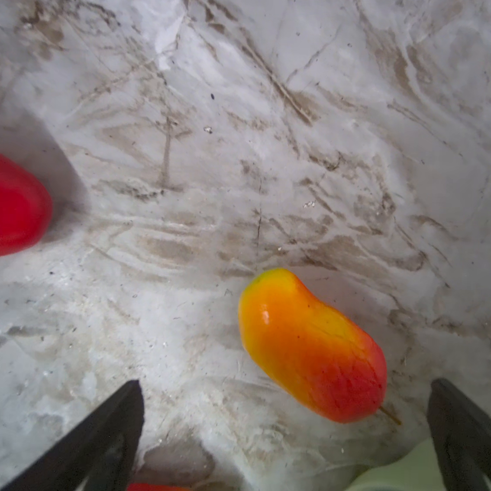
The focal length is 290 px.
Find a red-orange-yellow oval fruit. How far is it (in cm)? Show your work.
Position in the image: (309, 347)
Opposite edges: (242, 292), (379, 406)
Apparent size = sqrt((379 - 242)**2 + (406 - 292)**2) = 178 px
Real size ~ 7.6 cm
Depth = focal length * real size / apparent size = 290 * 7.6 / 178 = 12.4 cm
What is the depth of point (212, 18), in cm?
14.9
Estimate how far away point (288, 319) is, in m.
0.12
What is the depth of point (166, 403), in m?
0.15
